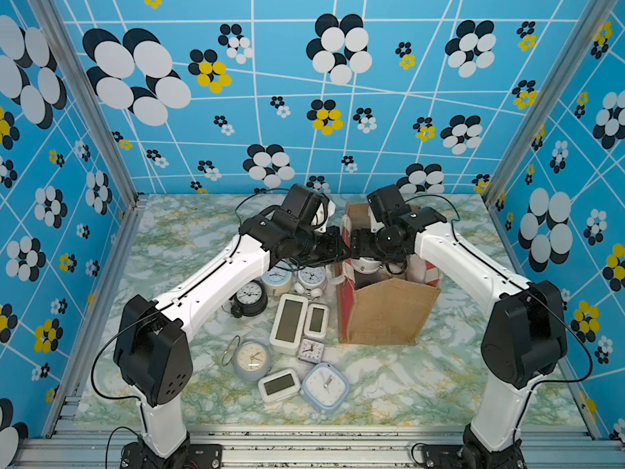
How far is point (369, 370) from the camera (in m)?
0.877
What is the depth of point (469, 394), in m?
0.838
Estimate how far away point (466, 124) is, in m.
1.065
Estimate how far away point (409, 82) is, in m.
0.976
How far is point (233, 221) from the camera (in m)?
1.168
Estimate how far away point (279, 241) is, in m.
0.592
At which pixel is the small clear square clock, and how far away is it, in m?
(310, 351), 0.882 m
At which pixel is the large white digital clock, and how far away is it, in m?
(287, 334), 0.891 m
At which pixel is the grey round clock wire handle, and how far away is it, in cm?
(250, 359), 84.7 cm
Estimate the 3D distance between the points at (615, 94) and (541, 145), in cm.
23.8
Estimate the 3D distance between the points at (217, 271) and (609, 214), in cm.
85.3
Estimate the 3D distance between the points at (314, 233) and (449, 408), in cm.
50.2
